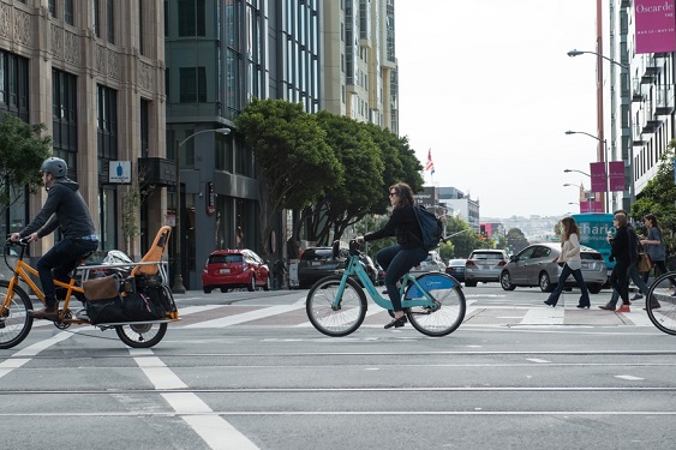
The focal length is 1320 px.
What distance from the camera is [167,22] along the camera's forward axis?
59.7 metres

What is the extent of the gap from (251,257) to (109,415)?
38027mm

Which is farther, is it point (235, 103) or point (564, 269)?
point (235, 103)

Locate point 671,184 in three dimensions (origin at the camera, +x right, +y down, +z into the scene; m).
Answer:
(10.71, -1.31, 42.23)

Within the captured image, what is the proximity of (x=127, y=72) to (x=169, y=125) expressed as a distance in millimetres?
9446

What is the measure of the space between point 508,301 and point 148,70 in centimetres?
2982

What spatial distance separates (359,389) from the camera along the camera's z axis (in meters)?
8.95

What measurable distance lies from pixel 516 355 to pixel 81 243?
4.31 meters

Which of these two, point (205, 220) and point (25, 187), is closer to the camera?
point (25, 187)

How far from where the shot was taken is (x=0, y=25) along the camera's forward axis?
39.4 metres

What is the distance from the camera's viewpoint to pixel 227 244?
2537 inches

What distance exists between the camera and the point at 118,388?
9.16 meters

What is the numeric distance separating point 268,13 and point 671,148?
105 ft

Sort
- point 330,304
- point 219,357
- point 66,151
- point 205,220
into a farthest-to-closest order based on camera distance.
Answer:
point 205,220
point 66,151
point 330,304
point 219,357

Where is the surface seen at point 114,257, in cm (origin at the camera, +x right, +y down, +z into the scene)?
(-239, 35, 1408)

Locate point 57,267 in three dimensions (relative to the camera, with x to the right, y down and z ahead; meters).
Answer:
(-2.72, 0.41, 12.75)

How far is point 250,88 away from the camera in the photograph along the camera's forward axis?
66.2m

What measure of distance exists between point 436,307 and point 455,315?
0.23m

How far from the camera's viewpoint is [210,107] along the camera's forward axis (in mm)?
59519

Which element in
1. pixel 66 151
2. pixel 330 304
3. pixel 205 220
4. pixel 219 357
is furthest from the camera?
pixel 205 220

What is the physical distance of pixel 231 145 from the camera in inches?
2512

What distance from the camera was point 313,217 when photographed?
74.9m

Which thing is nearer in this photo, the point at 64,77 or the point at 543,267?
the point at 543,267
